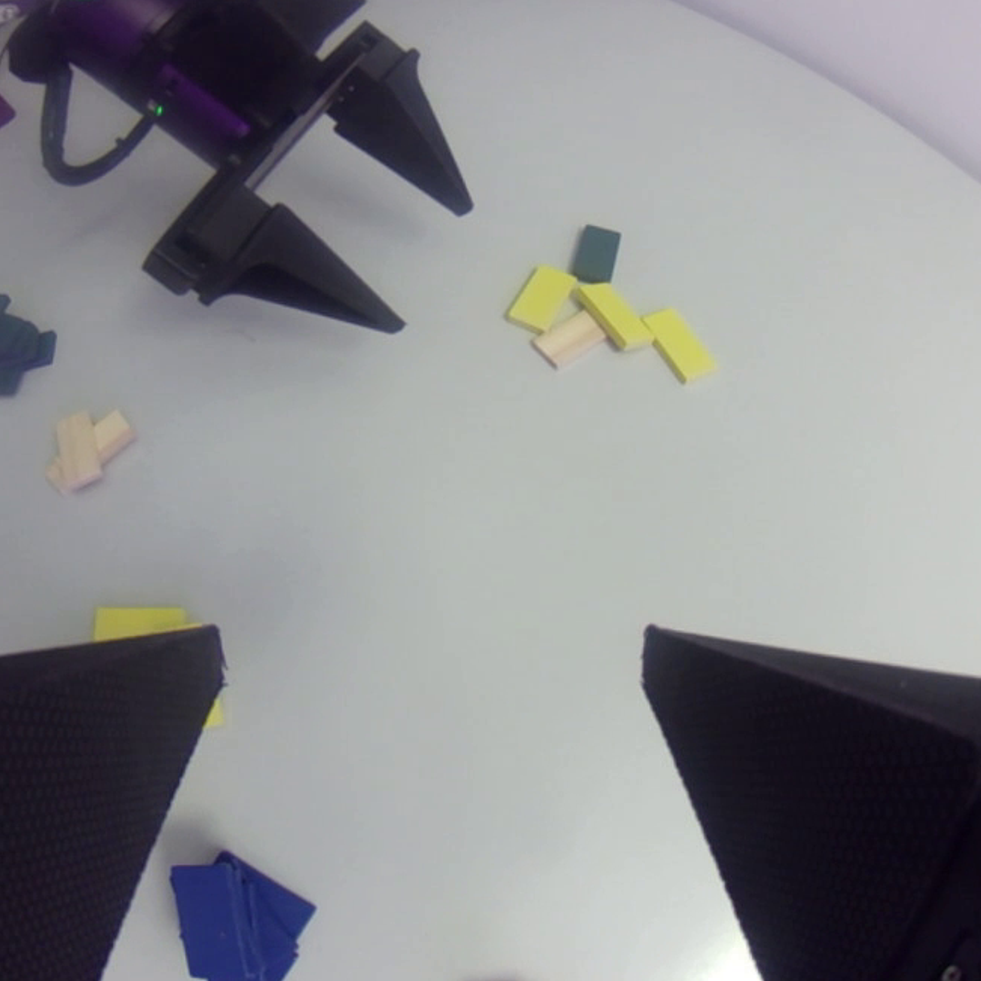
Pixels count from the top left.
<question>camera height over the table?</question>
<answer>266 millimetres</answer>
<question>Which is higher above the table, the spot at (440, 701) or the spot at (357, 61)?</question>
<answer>the spot at (357, 61)</answer>
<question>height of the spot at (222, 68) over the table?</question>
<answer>146 millimetres</answer>
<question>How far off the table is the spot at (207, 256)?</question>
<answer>100 millimetres</answer>
